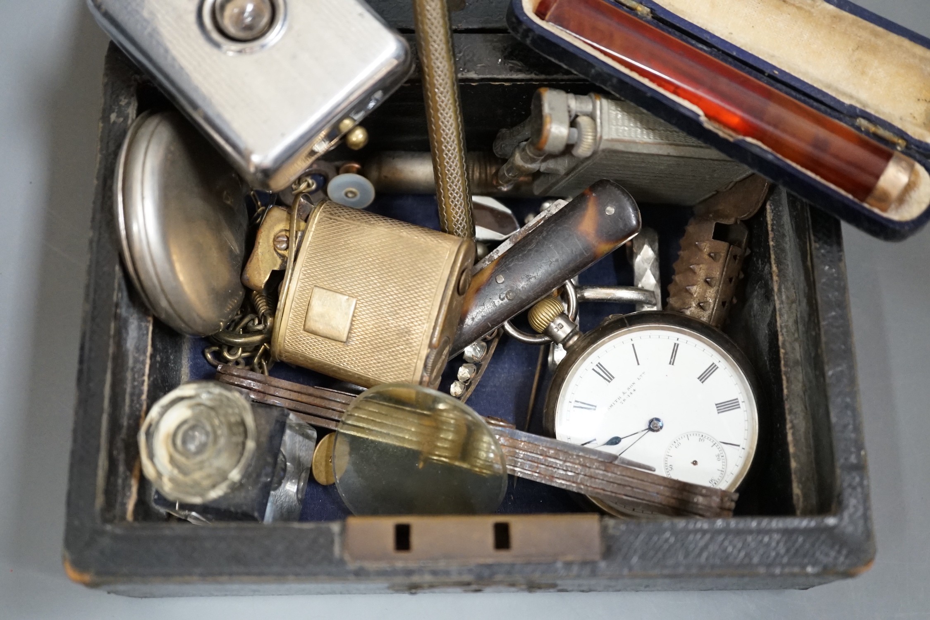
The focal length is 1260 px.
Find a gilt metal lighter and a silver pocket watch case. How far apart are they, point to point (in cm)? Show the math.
Gilt metal lighter: at (372, 298), depth ≈ 29.0 cm
Silver pocket watch case: at (180, 224), depth ≈ 27.7 cm
Difference in the image plane ≈ 4.4 cm
Depth difference = 29.0 - 27.7 = 1.3 cm
Distance = √(difference in the image plane² + depth difference²) = √(4.4² + 1.3²) = 4.6 cm
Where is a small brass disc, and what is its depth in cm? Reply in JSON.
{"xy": [323, 461], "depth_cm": 30.5}
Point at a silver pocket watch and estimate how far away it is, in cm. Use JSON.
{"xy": [652, 388], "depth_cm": 30.1}
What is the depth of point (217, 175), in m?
0.293
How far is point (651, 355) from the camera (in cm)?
30.2
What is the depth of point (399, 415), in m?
0.278
